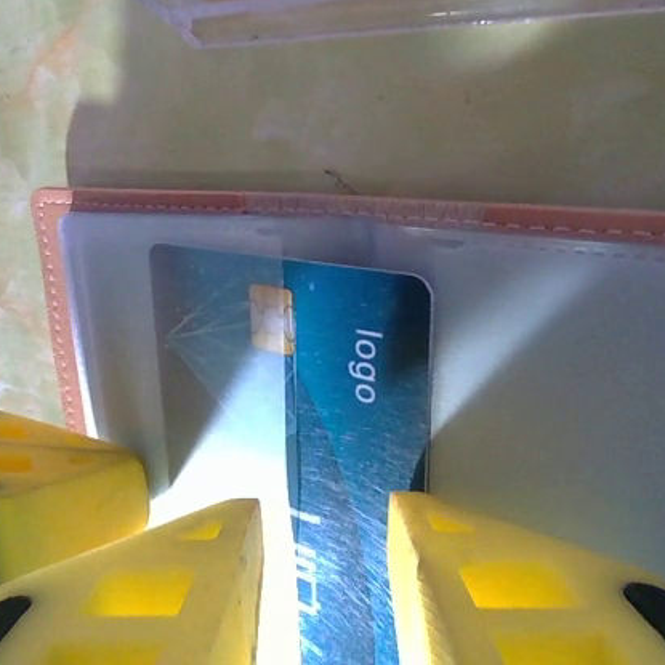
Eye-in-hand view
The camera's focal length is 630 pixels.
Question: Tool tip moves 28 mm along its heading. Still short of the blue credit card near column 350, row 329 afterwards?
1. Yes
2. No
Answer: 2. No

